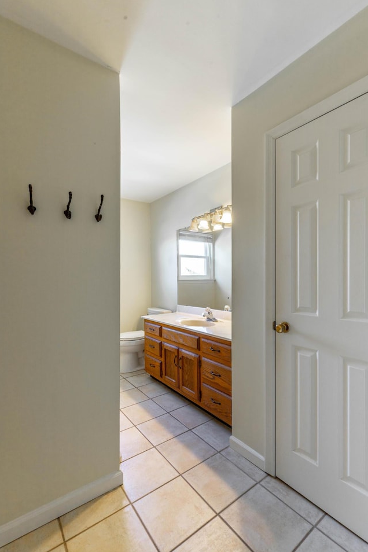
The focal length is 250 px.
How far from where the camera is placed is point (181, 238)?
337 centimetres

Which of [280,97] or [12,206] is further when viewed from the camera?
[280,97]

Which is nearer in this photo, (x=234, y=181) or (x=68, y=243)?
(x=68, y=243)

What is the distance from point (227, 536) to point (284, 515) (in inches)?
13.1

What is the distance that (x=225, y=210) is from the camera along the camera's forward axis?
105 inches

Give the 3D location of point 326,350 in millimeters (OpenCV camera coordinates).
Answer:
(730, 386, 1299)

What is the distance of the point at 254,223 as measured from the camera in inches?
64.7

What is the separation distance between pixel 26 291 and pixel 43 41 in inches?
49.5

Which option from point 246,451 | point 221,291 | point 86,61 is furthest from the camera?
point 221,291

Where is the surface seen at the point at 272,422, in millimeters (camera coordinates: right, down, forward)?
(540, 899, 1547)

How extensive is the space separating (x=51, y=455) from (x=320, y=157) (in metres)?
2.07

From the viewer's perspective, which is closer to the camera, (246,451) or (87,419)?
(87,419)

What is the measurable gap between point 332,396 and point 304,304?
47cm

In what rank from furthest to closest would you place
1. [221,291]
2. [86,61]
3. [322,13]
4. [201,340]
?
[221,291] → [201,340] → [86,61] → [322,13]

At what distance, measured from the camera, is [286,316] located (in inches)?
58.3

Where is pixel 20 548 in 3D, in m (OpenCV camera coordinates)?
(-0.74, 1.23, 1.14)

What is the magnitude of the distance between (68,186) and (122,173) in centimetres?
175

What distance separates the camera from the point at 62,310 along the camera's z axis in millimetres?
1325

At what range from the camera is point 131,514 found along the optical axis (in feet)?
4.27

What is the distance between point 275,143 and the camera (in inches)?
60.2

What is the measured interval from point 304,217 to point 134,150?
1.78m

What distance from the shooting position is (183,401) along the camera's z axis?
2.50m

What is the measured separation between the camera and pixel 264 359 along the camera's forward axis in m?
1.58
